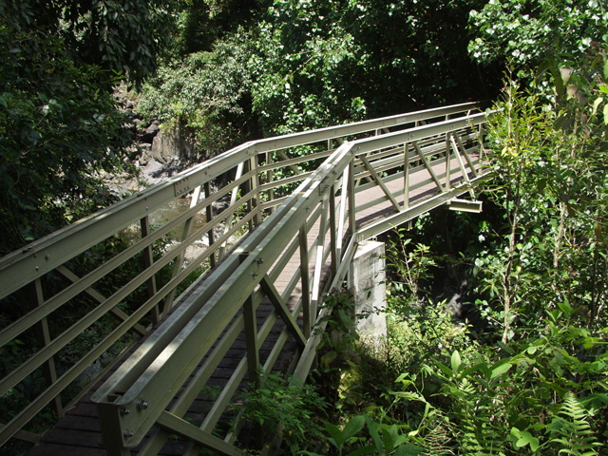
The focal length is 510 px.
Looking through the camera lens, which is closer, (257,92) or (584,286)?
(584,286)

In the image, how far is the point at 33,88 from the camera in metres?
4.28

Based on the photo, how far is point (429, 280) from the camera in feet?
33.9

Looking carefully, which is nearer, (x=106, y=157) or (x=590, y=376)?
(x=590, y=376)

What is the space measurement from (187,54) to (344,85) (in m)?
10.7

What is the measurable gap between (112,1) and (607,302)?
579 cm

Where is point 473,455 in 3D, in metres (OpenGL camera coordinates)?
(0.70, -0.93, -2.08)

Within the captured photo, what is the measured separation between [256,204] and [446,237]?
19.5 ft

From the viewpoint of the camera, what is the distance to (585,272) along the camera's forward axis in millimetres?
3354

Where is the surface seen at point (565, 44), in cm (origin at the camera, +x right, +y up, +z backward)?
(388, 272, -750)

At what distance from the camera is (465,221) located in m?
8.11

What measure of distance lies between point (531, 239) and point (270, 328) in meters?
4.53

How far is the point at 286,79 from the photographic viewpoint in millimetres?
12758

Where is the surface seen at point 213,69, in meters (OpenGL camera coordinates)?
(-3.07, 5.36, -17.17)

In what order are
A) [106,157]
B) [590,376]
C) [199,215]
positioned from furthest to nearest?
[199,215] → [106,157] → [590,376]

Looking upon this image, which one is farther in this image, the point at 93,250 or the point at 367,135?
the point at 367,135

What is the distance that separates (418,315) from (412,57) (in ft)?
27.7

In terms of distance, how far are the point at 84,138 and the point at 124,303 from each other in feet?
4.99

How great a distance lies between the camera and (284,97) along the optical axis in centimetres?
1303

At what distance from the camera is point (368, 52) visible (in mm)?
11664

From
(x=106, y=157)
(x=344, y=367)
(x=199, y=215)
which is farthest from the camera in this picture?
(x=199, y=215)

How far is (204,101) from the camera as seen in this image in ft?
57.1

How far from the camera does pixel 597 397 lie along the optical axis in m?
1.98
